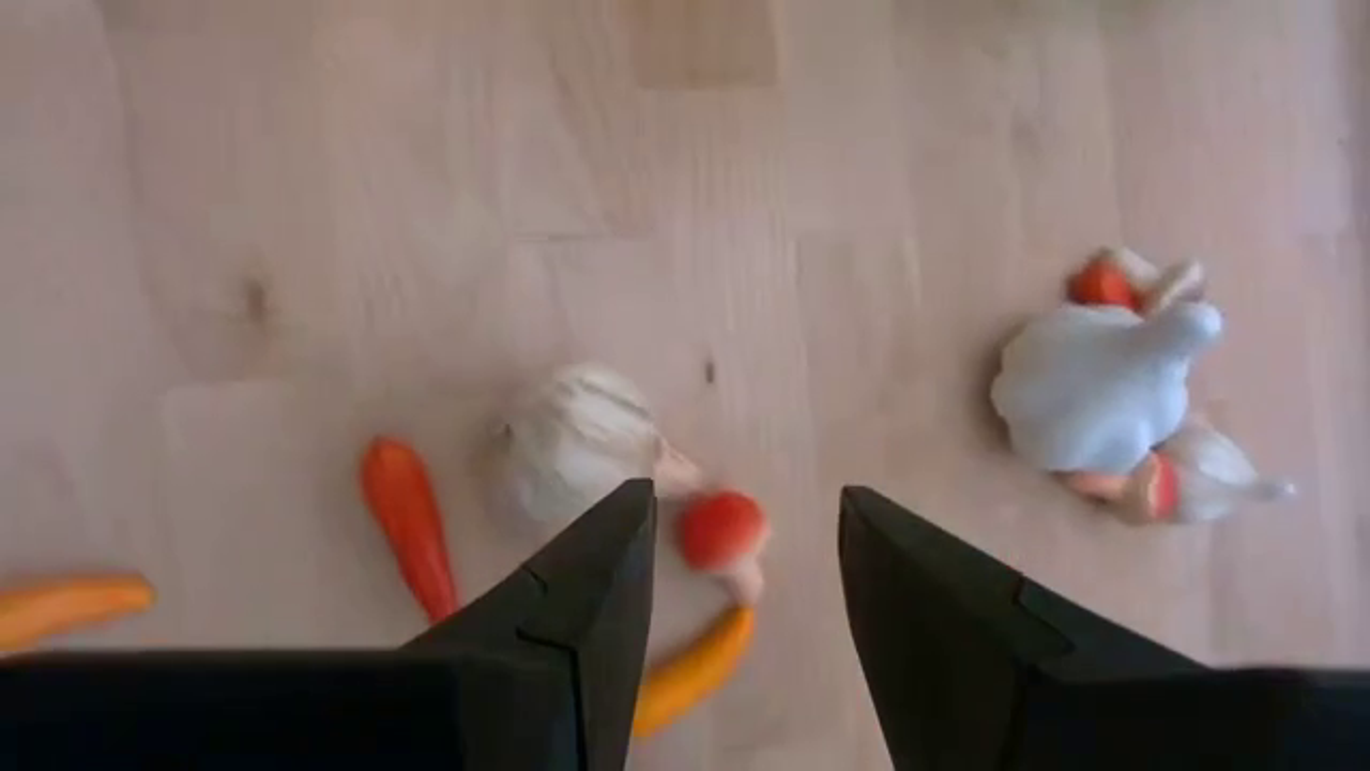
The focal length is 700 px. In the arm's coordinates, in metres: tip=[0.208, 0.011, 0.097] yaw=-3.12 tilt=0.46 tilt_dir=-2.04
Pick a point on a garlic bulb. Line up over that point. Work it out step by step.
Garlic bulb: at (572, 437)
Spot straight below the gripper: (641, 466)
Error right in the image ~ -0.024 m
Error up in the image ~ 0.010 m
Image right, in the arm's axes = (cos(yaw), sin(yaw)) = (cos(-3.12), sin(-3.12)) = (-1.000, -0.022)
Image up, in the arm's axes = (-sin(yaw), cos(yaw)) = (0.022, -1.000)
Move = error right * image right + error up * image up = -0.024 * (-1.000, -0.022) + 0.010 * (0.022, -1.000) = (0.024, -0.009) m
Goal = tip + move = (0.208, 0.011) + (0.024, -0.009) = (0.232, 0.002) m
Length of the move = sqrt(0.024**2 + (-0.009)**2) = 0.026 m
Lined up before the move (within 0.02 m)? 0.026 >= 0.02, so no
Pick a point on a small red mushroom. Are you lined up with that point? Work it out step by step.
Small red mushroom: at (728, 532)
Spot straight below the gripper: (641, 466)
Error right in the image ~ 0.024 m
Error up in the image ~ -0.019 m
Image right, in the arm's axes = (cos(yaw), sin(yaw)) = (cos(-3.12), sin(-3.12)) = (-1.000, -0.022)
Image up, in the arm's axes = (-sin(yaw), cos(yaw)) = (0.022, -1.000)
Move = error right * image right + error up * image up = 0.024 * (-1.000, -0.022) + (-0.019) * (0.022, -1.000) = (-0.024, 0.018) m
Goal = tip + move = (0.208, 0.011) + (-0.024, 0.018) = (0.184, 0.029) m
Length of the move = sqrt((-0.024)**2 + 0.018**2) = 0.030 m
Lined up (within 0.02 m)? 0.030 >= 0.02, so no
